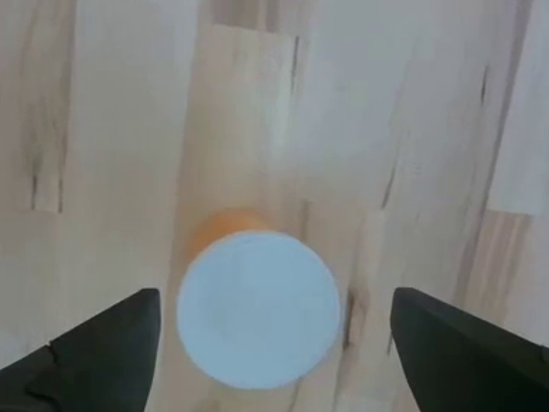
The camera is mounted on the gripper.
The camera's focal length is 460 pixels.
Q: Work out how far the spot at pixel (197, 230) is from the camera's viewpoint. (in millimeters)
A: 183 mm
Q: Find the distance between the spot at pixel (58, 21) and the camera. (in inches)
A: 6.4 in
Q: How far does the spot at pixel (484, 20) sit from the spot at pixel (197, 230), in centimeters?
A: 14.2 cm
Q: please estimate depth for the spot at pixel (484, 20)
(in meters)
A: 0.193 m
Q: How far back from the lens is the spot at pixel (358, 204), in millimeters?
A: 194 mm
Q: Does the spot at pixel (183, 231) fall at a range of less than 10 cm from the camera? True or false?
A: false
